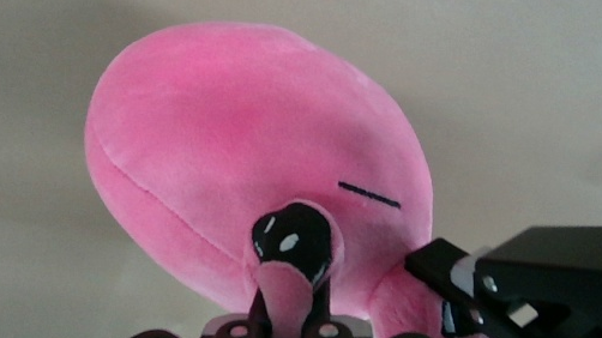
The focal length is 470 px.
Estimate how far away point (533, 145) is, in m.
0.64
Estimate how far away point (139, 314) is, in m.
0.58
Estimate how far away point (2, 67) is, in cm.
42.9
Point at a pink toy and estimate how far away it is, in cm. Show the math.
Position in the image: (228, 130)
Edges: (160, 264), (424, 162)
Apparent size = √((424 − 160)² + (264 − 162)²) = 283 px
Actual size ≈ 11.6 cm
Distance from the camera = focal length × actual size / apparent size = 470 × 11.6 / 283 = 19.3 cm
